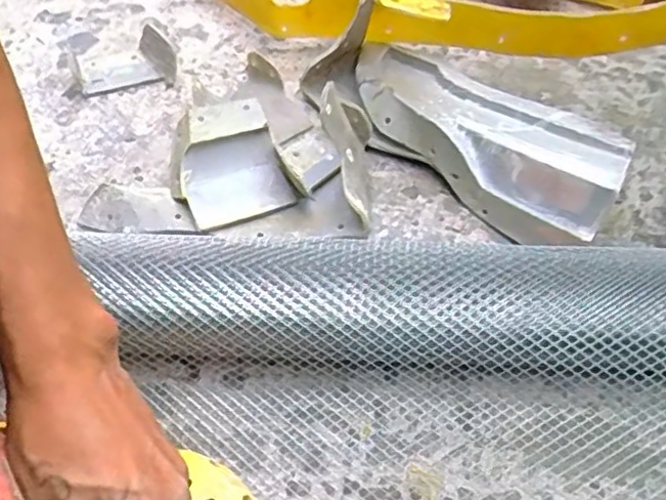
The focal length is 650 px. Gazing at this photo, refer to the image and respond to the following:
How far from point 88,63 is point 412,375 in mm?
570

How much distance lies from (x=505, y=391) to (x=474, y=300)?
7.5 centimetres

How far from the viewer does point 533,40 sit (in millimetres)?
732

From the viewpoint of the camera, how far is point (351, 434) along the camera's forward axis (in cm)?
49.5

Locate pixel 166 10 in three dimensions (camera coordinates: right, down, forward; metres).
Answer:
(-0.218, -0.311, 0.856)

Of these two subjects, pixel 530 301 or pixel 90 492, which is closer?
pixel 90 492

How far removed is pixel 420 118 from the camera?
66.4 cm

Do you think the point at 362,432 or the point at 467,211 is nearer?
the point at 362,432

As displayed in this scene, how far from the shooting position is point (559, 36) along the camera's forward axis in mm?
696

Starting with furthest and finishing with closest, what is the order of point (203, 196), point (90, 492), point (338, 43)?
point (338, 43), point (203, 196), point (90, 492)

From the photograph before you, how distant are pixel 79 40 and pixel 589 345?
27.65 inches

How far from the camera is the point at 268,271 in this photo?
0.493m

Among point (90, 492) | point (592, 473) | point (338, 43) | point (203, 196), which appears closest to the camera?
point (90, 492)

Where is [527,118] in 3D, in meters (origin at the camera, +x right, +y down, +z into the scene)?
(0.199, -0.134, 0.667)

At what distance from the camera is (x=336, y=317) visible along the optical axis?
482mm

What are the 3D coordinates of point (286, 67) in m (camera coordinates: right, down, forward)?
(-0.057, -0.224, 0.805)

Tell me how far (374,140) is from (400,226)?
4.30 inches

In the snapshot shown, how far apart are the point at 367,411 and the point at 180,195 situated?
0.287m

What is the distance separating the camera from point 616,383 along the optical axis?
47.5cm

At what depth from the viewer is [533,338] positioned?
477 millimetres

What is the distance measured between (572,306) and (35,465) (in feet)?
1.208

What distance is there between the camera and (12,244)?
12.10 inches
